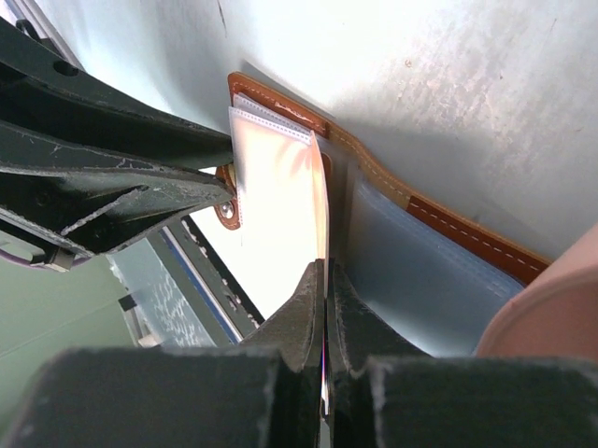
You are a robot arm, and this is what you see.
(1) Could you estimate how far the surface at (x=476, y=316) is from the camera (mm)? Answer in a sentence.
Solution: Relative to the camera, the surface at (x=476, y=316) sits at a depth of 105 mm.
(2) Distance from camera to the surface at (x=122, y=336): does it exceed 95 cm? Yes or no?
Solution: yes
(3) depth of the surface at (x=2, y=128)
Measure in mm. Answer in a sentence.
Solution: The surface at (x=2, y=128) is at a depth of 159 mm.
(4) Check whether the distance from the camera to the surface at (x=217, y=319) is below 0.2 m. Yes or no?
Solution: no
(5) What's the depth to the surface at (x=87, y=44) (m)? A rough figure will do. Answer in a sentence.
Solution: Relative to the camera, the surface at (x=87, y=44) sits at a depth of 0.34 m.
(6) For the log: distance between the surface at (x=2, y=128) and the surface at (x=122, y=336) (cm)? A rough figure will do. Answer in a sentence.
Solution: The direct distance between the surface at (x=2, y=128) and the surface at (x=122, y=336) works out to 172 cm.
